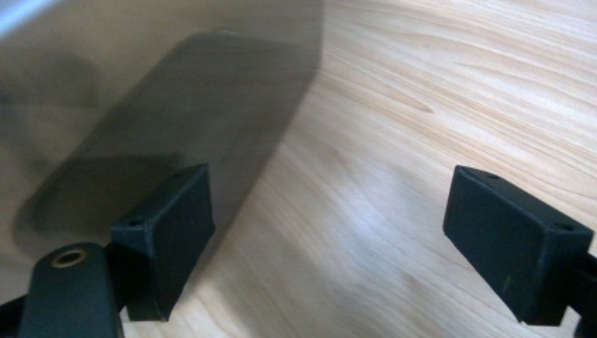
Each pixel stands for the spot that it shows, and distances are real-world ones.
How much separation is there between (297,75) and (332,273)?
0.438ft

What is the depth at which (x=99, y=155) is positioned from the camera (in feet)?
0.62

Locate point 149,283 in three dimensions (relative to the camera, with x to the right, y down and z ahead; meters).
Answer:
(-0.032, 0.025, 0.066)

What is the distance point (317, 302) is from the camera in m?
0.13

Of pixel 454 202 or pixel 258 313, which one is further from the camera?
pixel 258 313

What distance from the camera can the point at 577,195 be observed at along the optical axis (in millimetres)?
139

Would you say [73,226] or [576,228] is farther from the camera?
[73,226]

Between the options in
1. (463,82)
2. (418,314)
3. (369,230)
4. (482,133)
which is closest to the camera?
(418,314)

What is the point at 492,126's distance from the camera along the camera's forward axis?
166mm

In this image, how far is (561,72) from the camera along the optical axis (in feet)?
0.59

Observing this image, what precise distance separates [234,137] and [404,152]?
0.321 feet

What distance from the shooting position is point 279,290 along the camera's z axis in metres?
0.13

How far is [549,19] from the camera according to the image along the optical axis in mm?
209

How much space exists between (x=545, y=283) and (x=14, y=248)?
0.728ft

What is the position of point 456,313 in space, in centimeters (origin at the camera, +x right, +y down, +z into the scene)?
(6.2, 5.7, 11.9)

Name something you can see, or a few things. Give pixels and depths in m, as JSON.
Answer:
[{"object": "bare wooden table", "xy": [456, 90], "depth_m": 0.183}]

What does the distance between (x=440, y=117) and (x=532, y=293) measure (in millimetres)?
124

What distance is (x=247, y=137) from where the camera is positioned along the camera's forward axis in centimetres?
18.3
